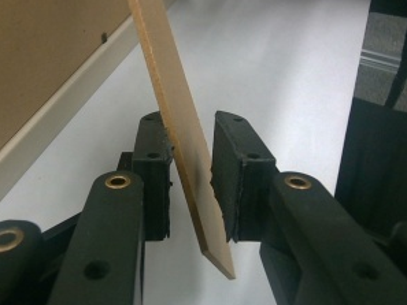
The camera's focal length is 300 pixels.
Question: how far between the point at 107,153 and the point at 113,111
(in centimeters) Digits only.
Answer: 3.3

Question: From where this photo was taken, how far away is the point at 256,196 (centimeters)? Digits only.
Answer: 8.6

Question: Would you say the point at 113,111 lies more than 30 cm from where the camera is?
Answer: No.

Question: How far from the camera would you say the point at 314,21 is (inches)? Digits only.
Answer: 10.0

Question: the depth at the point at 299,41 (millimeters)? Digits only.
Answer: 237

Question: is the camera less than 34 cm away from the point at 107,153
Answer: Yes.

